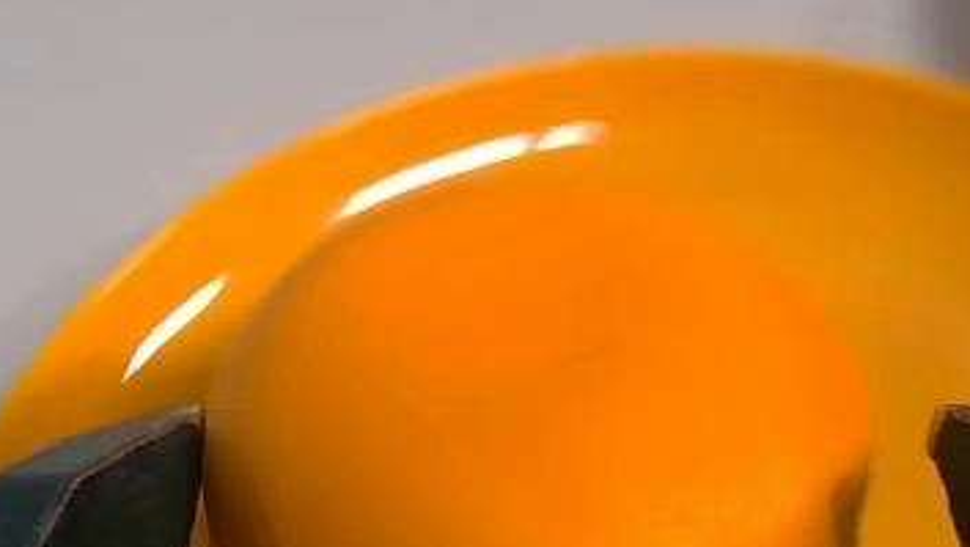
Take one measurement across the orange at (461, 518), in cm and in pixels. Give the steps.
Actual span: about 5.8 cm
Edges: (212, 518), (861, 518)
Apparent span = 861 - 212 = 649 px
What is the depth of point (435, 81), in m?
0.22
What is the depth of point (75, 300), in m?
0.19
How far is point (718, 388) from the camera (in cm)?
9.2
